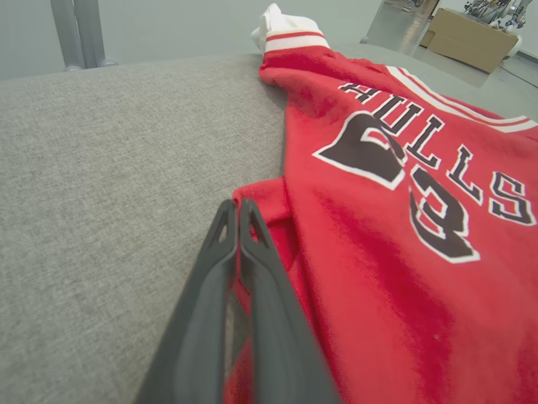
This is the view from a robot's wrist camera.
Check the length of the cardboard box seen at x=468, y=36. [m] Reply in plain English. It's 0.63 meters long.
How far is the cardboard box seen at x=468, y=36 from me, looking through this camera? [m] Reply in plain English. It's roughly 2.08 meters from the lens.
